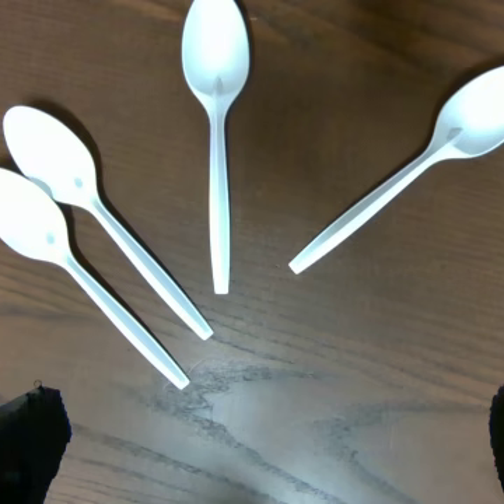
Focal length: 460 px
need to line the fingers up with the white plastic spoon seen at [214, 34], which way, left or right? left
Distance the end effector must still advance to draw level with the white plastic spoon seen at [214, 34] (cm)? 20.4 centimeters
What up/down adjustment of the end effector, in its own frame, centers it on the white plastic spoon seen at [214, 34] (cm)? 7.1 centimeters up
